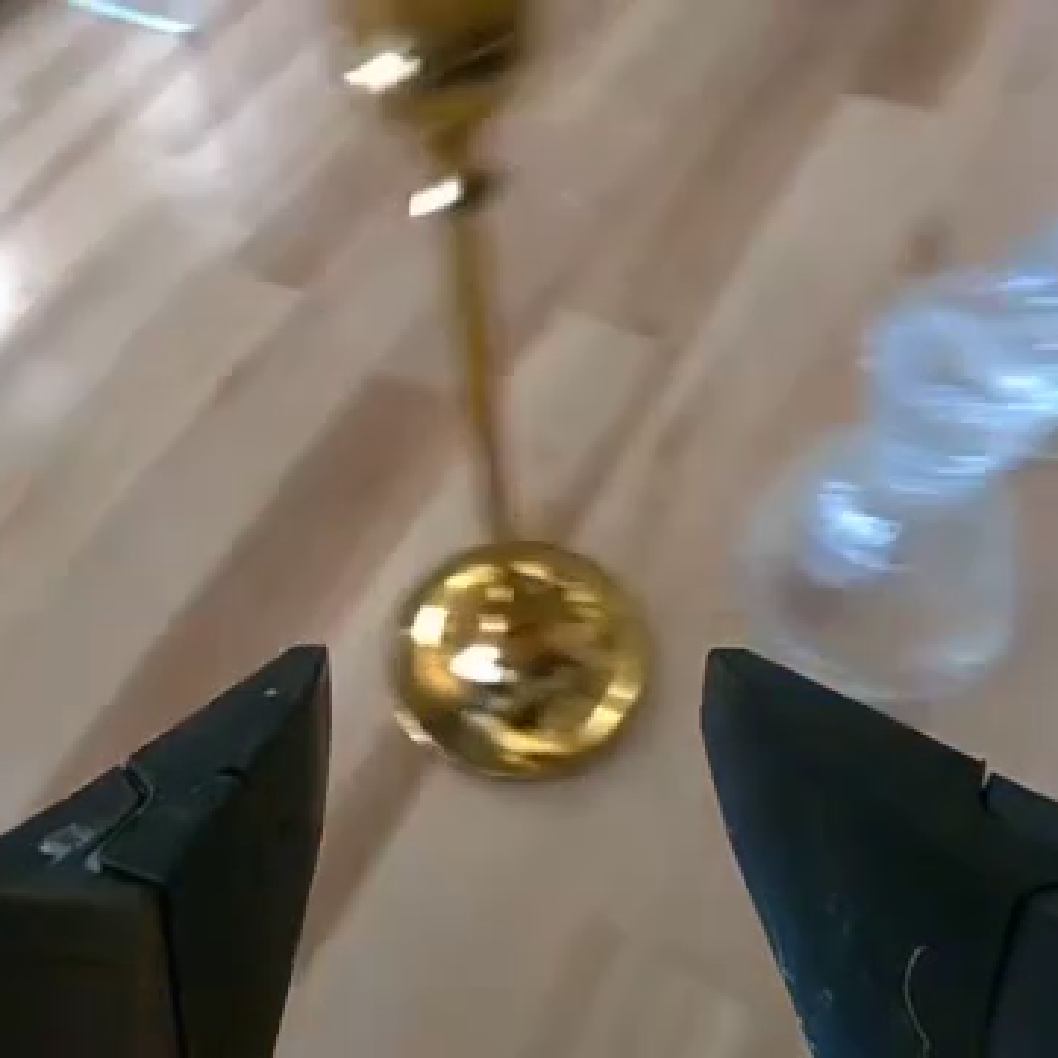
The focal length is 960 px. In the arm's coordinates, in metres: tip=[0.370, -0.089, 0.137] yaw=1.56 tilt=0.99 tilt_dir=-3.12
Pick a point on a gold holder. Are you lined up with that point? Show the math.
Gold holder: pixel (521, 645)
Where the gripper would land if it went straight down: (497, 968)
Offset right in the image ≈ 0.009 m
Offset up in the image ≈ 0.075 m
Image right, in the arm's axes = (cos(yaw), sin(yaw)) = (cos(1.56), sin(1.56)) = (0.011, 1.000)
Image up, in the arm's axes = (-sin(yaw), cos(yaw)) = (-1.000, 0.011)
Move = offset right * image right + offset up * image up = 0.009 * (0.011, 1.000) + 0.075 * (-1.000, 0.011) = (-0.075, 0.010) m
Target = tip + move = (0.370, -0.089) + (-0.075, 0.010) = (0.295, -0.079) m
Length of the move = sqrt((-0.075)^2 + 0.010^2) = 0.076 m
Lined up (within 0.02 m)? 0.076 >= 0.02, so no
